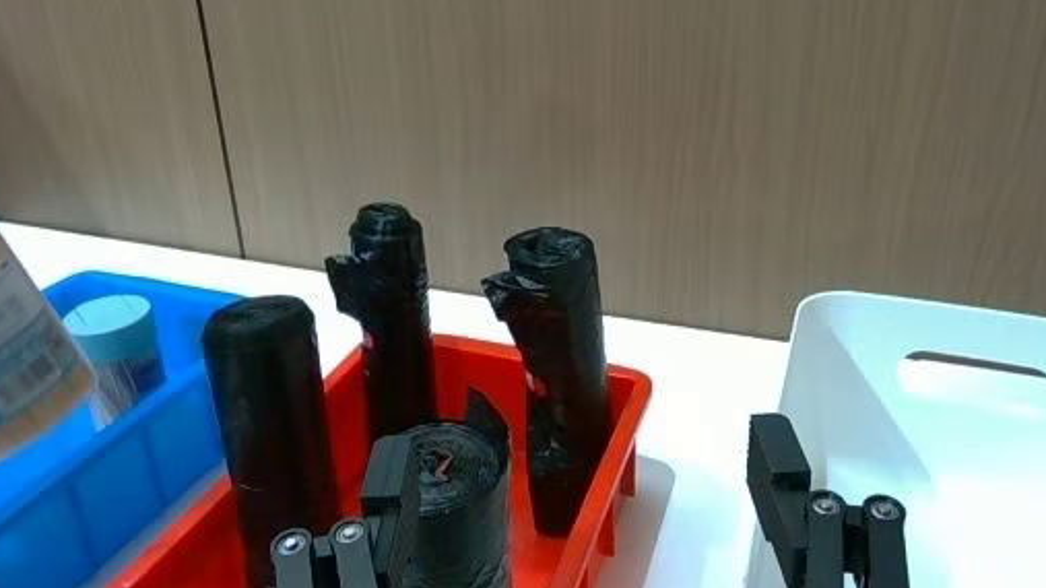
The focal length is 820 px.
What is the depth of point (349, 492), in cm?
46.0
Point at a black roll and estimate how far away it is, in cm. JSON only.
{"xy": [263, 357], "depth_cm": 32.6}
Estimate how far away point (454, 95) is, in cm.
63.8
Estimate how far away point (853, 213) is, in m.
0.575
